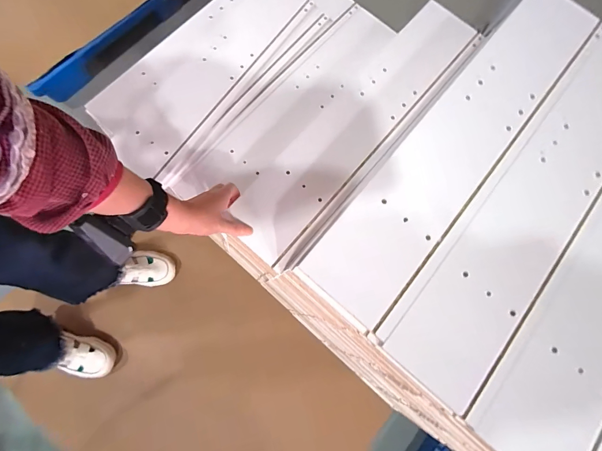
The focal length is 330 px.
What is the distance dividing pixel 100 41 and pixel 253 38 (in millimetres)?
712

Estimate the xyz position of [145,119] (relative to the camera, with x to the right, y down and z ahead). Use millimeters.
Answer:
(-279, -189, 563)

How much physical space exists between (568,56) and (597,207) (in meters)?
0.216

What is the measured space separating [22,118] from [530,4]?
2.064ft

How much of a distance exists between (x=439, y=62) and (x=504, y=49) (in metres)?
0.128

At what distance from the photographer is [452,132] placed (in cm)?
43.3

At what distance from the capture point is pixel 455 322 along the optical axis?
376 millimetres

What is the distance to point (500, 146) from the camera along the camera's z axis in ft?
1.428

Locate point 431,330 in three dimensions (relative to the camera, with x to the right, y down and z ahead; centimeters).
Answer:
(13.7, 11.1, 37.0)

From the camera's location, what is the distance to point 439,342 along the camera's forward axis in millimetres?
368

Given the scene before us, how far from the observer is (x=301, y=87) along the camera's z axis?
2.132 feet

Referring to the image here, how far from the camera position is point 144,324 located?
0.877 metres

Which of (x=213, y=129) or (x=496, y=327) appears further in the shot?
(x=213, y=129)

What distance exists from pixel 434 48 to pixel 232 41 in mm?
366

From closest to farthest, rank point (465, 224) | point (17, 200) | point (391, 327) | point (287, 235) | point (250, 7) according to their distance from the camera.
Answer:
point (17, 200) → point (391, 327) → point (465, 224) → point (287, 235) → point (250, 7)

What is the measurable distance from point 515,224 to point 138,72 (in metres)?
0.672

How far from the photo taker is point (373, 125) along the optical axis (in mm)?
541

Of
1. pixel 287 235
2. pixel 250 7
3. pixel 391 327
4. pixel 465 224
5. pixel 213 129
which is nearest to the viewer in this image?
pixel 391 327

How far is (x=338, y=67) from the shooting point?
671 millimetres

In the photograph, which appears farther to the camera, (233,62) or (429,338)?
(233,62)

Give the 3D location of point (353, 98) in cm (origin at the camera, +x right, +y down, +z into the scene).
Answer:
(8.4, -21.0, 54.5)

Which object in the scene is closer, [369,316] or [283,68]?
[369,316]

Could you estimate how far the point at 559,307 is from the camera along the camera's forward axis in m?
0.395
